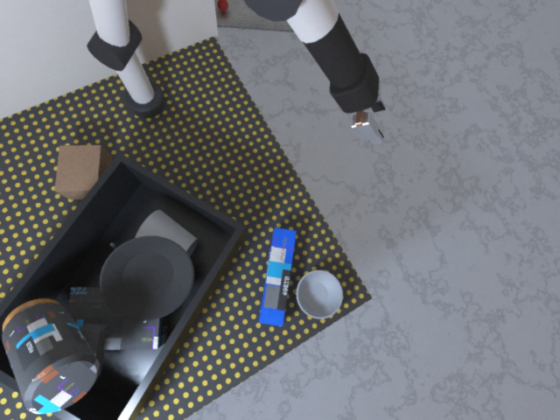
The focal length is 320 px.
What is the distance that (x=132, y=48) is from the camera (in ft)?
1.800

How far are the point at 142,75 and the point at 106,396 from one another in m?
0.590

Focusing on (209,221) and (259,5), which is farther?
(209,221)

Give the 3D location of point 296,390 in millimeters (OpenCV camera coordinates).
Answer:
(68, 759, 1352)

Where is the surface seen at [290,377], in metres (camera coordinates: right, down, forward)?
(0.046, 0.709, 1.362)

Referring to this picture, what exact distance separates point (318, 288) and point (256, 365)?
190mm

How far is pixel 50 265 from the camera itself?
0.538 meters

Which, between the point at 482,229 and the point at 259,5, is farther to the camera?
the point at 482,229

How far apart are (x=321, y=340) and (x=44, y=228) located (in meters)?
1.141

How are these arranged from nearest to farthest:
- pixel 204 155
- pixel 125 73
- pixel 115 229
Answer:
pixel 125 73
pixel 115 229
pixel 204 155

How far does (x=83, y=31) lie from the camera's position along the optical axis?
23.92 inches

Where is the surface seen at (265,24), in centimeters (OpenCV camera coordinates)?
(-7.9, -101.9, 176.5)

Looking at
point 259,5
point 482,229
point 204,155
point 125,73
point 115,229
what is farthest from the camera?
point 482,229

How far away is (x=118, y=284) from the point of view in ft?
1.744

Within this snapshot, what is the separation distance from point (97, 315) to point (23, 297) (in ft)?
0.371

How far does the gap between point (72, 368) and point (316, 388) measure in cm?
118.0

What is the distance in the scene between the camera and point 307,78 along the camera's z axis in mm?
1722

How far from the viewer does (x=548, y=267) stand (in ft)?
5.252

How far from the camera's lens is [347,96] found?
0.399 m

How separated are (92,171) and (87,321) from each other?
27.5 centimetres

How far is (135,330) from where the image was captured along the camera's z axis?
55.0cm

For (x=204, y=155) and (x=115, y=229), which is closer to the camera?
(x=115, y=229)

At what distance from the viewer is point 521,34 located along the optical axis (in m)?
1.947
